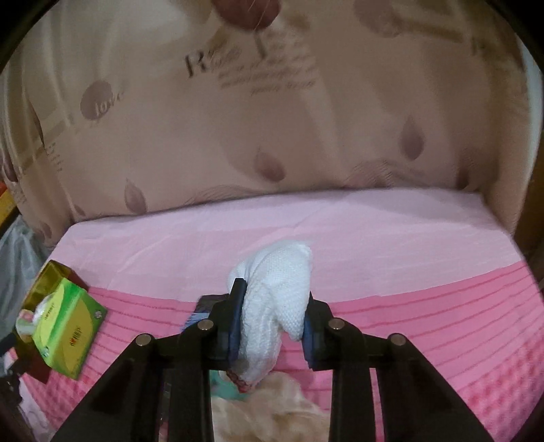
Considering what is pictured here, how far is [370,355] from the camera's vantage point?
0.06 meters

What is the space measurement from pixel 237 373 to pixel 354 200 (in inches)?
12.40

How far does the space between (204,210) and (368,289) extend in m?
0.30

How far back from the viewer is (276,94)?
228 millimetres

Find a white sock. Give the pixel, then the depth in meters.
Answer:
(275,306), 0.094 meters

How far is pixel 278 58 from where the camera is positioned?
0.589 ft

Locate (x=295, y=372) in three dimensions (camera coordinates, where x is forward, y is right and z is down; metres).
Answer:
(0.158, 0.022, 0.130)

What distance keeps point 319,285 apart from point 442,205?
0.947 feet

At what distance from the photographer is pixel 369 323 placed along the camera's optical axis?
0.18 m

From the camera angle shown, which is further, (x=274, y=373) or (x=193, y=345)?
(x=274, y=373)

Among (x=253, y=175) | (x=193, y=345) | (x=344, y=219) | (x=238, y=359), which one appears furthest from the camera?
(x=253, y=175)

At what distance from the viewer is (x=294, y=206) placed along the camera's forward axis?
1.122 feet

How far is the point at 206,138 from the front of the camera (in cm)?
30.3

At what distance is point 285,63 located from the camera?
18.5 centimetres

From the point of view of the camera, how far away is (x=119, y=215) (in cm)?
41.3

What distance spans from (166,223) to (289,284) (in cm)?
34.2

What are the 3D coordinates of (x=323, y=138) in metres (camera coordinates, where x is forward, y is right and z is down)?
(0.274, 0.075, -0.131)

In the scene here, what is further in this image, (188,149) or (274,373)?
(188,149)

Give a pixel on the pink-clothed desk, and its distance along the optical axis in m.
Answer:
[408, 306], 0.183 m
